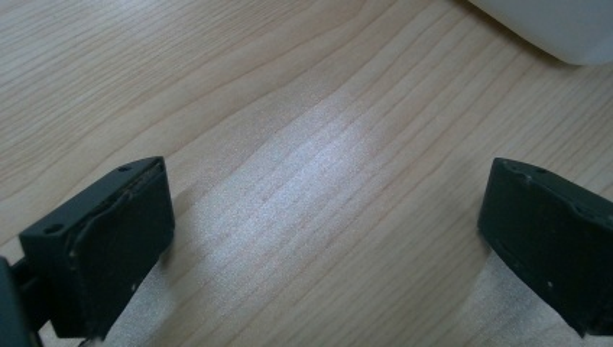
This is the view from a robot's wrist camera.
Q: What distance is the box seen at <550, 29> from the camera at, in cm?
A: 11.3 cm
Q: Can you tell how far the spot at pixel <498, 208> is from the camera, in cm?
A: 8.0 cm
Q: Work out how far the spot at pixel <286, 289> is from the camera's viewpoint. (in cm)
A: 9.0 cm
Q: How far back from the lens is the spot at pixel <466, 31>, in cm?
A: 12.9 cm
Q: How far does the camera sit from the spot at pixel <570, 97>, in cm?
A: 11.7 cm
